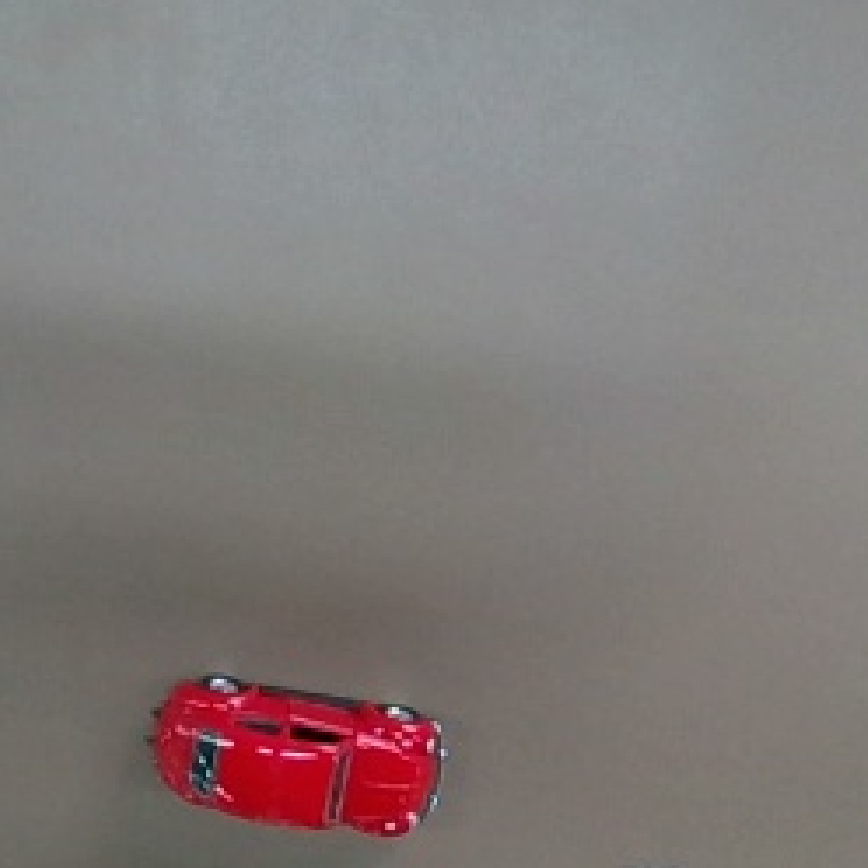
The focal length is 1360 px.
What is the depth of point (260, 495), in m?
0.498
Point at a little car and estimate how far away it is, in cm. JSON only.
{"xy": [253, 754], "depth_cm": 46.9}
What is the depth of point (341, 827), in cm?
52.1
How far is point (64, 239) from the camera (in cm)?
48.0
